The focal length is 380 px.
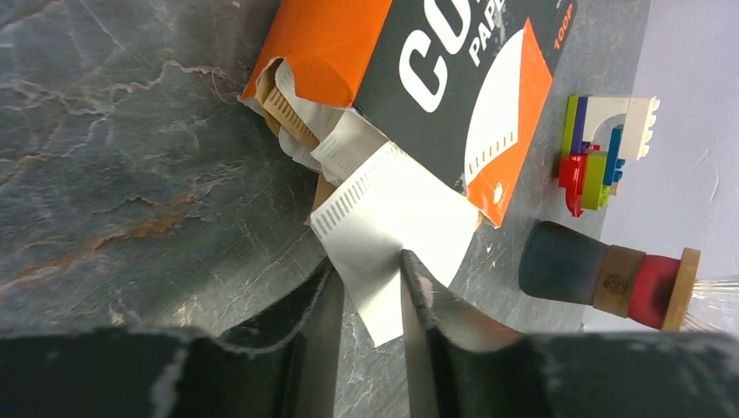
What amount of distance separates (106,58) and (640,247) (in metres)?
0.950

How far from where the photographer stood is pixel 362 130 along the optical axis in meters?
0.114

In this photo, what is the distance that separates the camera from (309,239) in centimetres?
16.9

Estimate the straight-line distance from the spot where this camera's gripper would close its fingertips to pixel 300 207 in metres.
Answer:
0.038

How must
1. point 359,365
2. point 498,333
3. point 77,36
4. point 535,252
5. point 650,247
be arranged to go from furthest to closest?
point 650,247 > point 535,252 > point 359,365 > point 77,36 > point 498,333

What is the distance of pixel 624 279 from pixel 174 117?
0.398m

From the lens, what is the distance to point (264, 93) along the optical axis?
0.110 meters

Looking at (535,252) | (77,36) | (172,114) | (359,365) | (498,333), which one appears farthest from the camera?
(535,252)

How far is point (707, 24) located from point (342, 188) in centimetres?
88.3

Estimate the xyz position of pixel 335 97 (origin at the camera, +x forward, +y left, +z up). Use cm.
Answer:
(9.8, 1.0, 2.9)

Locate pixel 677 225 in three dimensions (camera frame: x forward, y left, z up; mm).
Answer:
(749, -607, -32)

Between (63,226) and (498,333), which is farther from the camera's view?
(63,226)

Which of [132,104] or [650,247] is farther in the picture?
[650,247]

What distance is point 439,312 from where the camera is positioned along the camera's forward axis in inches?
3.37

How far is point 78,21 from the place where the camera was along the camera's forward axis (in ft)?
0.309

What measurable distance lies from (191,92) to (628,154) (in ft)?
1.412

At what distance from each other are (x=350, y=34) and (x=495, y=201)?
0.113 m

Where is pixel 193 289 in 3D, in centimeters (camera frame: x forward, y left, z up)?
(13.3, 6.4, -2.8)

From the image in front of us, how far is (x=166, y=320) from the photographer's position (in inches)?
5.01

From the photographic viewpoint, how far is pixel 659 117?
0.735m

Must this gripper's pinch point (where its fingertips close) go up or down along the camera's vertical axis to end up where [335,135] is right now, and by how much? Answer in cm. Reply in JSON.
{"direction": "up", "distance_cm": 4.1}

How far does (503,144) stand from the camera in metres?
0.174

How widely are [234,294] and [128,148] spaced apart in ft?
0.214

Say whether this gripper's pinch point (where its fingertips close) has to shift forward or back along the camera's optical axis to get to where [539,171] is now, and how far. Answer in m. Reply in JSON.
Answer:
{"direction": "forward", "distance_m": 0.244}

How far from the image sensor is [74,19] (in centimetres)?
9.4

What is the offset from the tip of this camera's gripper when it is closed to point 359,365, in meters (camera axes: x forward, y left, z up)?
(0.071, 0.007, -0.072)

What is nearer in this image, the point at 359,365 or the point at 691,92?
the point at 359,365
